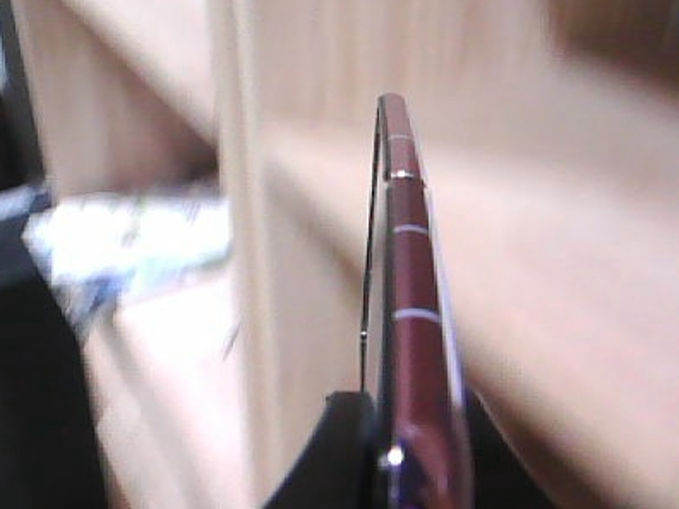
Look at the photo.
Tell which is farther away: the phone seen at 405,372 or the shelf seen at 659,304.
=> The shelf.
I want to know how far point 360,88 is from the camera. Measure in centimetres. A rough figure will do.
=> 42 cm.
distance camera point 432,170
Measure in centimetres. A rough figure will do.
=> 39 cm.
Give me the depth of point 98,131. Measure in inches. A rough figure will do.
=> 38 in.
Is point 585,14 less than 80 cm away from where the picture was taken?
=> Yes.
